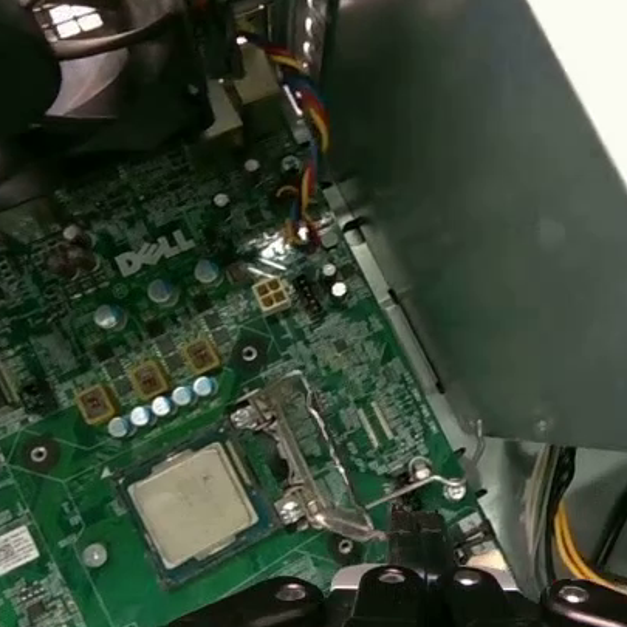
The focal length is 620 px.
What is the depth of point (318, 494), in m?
0.215
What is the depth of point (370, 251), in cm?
23.9
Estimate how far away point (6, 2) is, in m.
0.112
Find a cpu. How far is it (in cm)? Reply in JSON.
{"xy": [191, 502], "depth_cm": 20.2}
